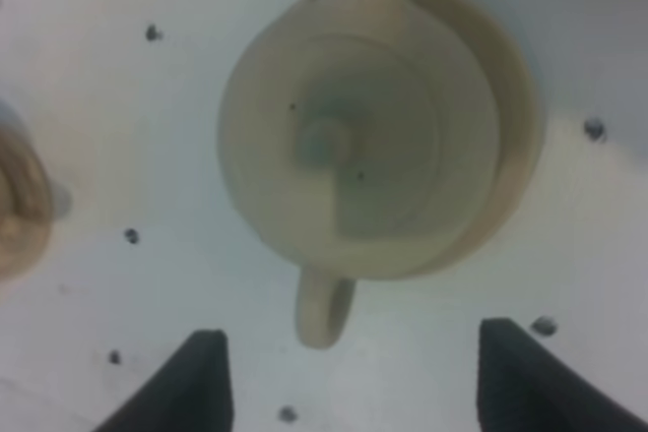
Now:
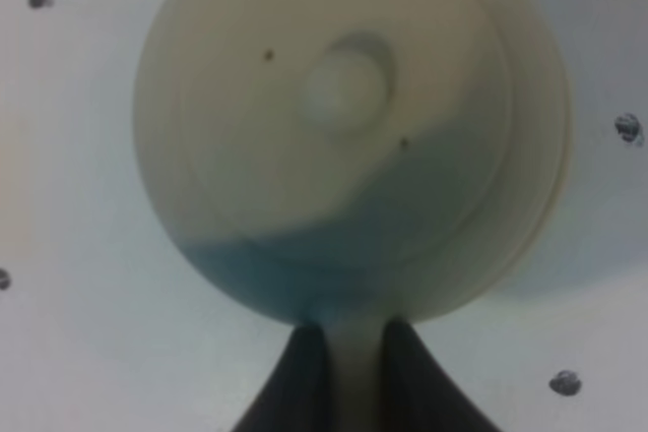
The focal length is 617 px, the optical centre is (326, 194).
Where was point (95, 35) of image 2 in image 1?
[184, 59]
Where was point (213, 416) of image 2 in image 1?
[266, 338]
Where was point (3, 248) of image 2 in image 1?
[123, 211]
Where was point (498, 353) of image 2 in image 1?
[476, 304]
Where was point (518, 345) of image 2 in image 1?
[492, 299]
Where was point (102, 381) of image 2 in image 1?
[189, 308]
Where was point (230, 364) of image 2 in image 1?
[277, 301]
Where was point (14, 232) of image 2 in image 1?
[131, 200]
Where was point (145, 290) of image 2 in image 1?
[219, 245]
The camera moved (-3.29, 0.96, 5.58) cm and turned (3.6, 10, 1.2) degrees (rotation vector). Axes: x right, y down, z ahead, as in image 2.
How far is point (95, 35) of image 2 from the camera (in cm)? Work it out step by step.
Same point in image 1: (184, 59)
Lens distortion: small
Corrected for the turn = (184, 59) rotated by (-3.6, -10, -1.2) degrees = (64, 97)
Parallax in y = 97 - 35 = 62 px
Pixels from centre = 97 - 194 = -97 px
Depth = (focal length * move down - pixels from centre * move ahead) / parallax = (617 * 0.96 - (-97) * 5.58) / 62 = (592.32 - (-541.26)) / 62 = 1133.58 / 62 = 18.3 cm
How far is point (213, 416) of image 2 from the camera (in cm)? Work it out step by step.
Same point in image 1: (266, 338)
Lens distortion: small
Corrected for the turn = (266, 338) rotated by (-3.6, -10, -1.2) degrees = (156, 388)
Parallax in x = 156 - 213 = -57 px
Pixels from centre = 156 - 326 = -170 px
Depth = (focal length * move right - pixels from centre * move ahead) / parallax = (617 * (-3.29) - (-170) * 5.58) / (-57) = (-2029.93 - (-948.6)) / (-57) = -1081.33 / (-57) = 19.0 cm
